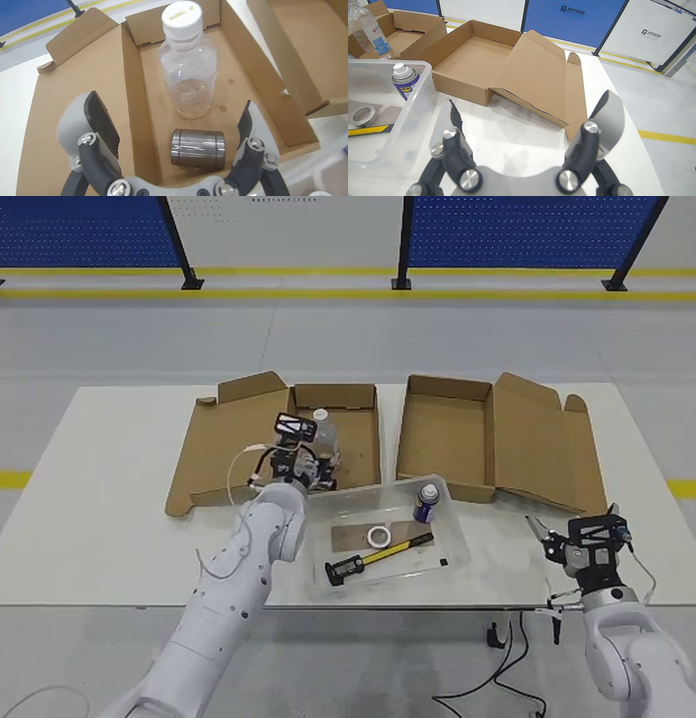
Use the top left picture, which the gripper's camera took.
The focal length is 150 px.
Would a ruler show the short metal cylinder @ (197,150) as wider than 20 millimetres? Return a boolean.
True
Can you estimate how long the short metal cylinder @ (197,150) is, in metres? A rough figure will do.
Probably 0.07 metres.
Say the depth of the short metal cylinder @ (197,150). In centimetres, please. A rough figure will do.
Around 19 centimetres.
